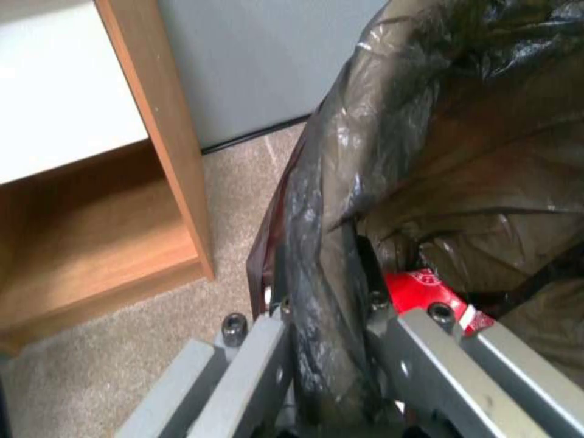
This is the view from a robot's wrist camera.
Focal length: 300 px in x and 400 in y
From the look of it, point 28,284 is 55.9 cm from the camera.
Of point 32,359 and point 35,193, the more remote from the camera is point 35,193.
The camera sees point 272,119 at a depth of 81.7 cm.
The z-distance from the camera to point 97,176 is 70.2 cm.
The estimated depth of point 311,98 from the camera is 80.9 cm.
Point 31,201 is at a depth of 67.0 cm.
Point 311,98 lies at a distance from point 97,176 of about 55.1 cm.
